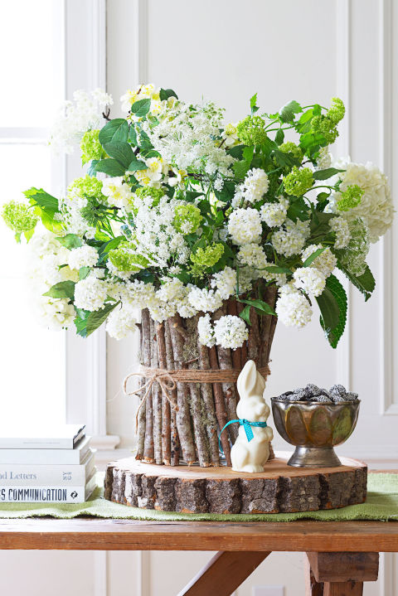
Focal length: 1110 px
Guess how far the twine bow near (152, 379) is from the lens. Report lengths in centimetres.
Roughly 167.4cm from the viewpoint.
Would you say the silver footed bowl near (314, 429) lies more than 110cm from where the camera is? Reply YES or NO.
YES
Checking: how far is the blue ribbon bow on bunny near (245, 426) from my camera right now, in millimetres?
Somewhere near 1631mm.
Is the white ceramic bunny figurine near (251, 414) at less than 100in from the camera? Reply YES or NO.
YES
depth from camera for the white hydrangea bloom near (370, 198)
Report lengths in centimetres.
Somewhere near 165.4cm.
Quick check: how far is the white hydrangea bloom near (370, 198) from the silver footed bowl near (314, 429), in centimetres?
Straight line: 35.4cm.
